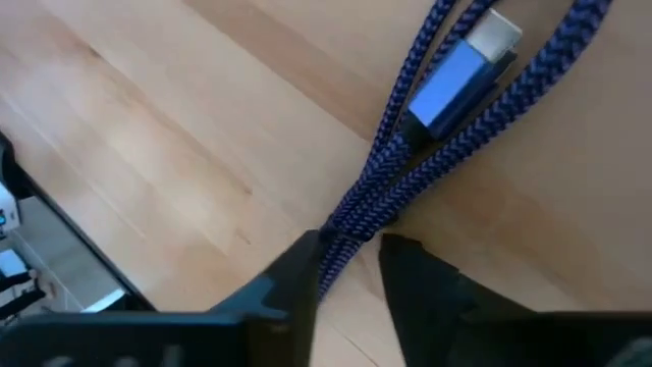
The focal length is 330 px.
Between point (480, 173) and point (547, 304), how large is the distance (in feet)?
0.110

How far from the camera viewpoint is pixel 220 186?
108 mm

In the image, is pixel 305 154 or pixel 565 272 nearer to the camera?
pixel 565 272

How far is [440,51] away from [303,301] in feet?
0.207

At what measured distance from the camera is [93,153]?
0.438 feet

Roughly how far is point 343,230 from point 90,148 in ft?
0.368

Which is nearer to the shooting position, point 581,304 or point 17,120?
point 581,304

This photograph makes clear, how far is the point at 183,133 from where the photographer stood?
107 mm

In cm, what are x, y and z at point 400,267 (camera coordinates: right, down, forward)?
(1.9, 2.0, 8.3)

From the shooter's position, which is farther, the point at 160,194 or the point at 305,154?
the point at 160,194

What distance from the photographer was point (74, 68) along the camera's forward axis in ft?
0.396

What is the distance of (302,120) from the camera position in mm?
87

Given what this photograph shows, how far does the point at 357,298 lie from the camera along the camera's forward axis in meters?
0.101

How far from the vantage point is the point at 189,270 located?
13.6cm

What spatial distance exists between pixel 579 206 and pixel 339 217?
5.4 centimetres

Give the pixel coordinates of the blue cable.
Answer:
(445, 155)

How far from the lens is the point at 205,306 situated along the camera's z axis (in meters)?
0.140

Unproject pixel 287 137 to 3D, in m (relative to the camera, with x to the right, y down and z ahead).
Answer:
(-0.010, -0.014, 0.091)
